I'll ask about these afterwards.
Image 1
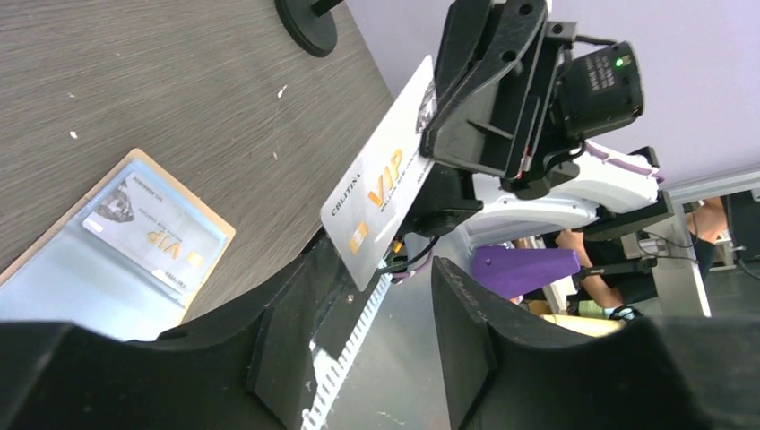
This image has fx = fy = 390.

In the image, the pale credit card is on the left.
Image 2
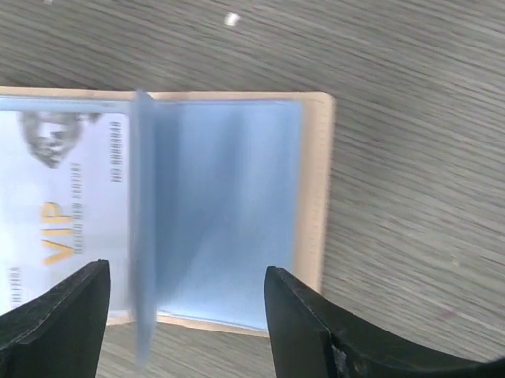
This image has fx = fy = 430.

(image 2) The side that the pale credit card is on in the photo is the left.
